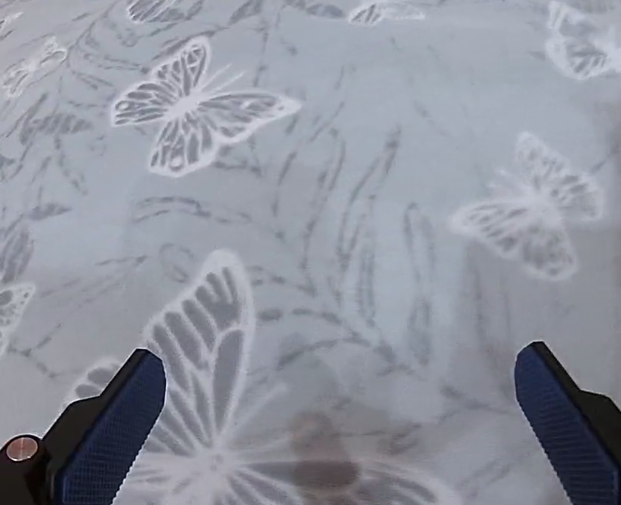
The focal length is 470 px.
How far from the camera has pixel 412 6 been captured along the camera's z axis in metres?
0.28

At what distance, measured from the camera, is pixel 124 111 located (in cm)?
26.0

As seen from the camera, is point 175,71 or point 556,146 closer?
point 556,146

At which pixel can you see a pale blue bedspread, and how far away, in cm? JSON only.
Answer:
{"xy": [339, 89], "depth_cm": 24.4}

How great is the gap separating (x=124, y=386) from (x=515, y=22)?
0.998ft

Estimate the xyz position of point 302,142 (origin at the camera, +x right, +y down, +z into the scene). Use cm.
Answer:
(-0.4, -5.5, 22.8)

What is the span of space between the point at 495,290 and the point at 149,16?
318 millimetres

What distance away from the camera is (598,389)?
5.88 inches

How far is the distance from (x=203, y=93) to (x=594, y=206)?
22.2cm

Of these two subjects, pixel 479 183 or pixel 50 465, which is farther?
pixel 479 183

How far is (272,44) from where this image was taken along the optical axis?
0.27 metres

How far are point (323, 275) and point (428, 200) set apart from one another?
5.8cm

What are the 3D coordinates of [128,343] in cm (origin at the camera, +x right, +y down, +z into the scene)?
(-7.8, 4.0, 18.7)

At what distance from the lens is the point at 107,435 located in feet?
0.28

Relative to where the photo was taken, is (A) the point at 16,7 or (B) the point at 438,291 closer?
(B) the point at 438,291

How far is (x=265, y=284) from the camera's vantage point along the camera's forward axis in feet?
0.63

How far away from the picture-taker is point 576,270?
0.17 meters

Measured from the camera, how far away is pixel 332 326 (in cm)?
17.9
